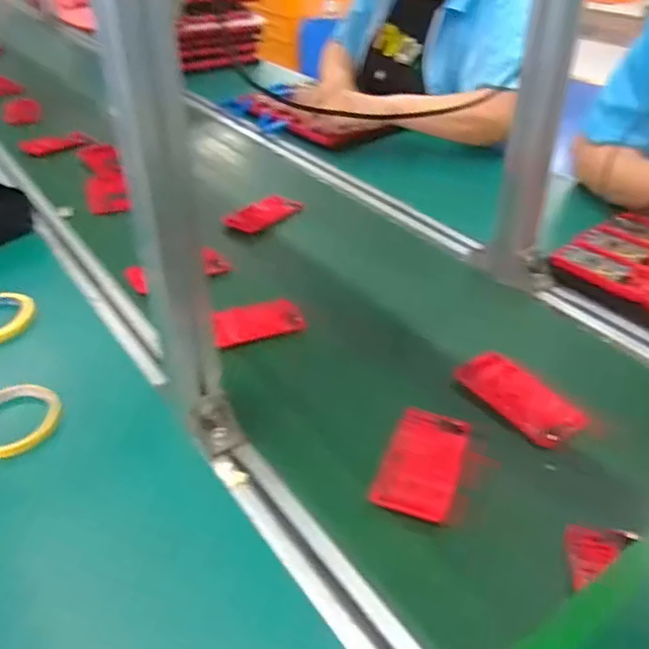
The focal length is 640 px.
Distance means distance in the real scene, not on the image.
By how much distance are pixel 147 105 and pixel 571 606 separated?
402mm

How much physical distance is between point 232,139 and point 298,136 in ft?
0.451

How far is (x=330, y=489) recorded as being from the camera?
55.3 centimetres

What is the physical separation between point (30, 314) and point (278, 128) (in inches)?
26.17

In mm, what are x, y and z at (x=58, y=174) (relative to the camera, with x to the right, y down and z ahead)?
(-467, -264, 1124)

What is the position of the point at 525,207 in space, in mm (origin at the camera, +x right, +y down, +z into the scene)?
(239, -139, 755)

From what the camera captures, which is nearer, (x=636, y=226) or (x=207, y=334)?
(x=207, y=334)

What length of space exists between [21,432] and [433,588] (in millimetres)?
398

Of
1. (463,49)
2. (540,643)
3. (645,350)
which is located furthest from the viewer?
(463,49)

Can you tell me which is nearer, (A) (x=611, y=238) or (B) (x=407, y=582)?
(B) (x=407, y=582)

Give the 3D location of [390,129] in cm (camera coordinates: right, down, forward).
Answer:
(12.1, -36.0, 117.0)

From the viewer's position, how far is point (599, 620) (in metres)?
0.348

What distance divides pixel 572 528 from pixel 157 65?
46.0 centimetres

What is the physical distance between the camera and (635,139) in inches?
34.08

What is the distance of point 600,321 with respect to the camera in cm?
73.8

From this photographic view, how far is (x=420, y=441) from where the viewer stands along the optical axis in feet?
1.903

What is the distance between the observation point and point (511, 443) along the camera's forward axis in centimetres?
58.2

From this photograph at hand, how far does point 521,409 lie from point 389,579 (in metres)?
0.209

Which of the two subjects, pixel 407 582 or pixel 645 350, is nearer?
pixel 407 582

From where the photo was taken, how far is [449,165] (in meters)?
1.211

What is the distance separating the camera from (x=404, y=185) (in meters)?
1.240

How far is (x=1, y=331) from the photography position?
72.0 cm

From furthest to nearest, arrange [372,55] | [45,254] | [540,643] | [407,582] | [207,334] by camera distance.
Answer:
[372,55] > [45,254] > [207,334] > [407,582] > [540,643]
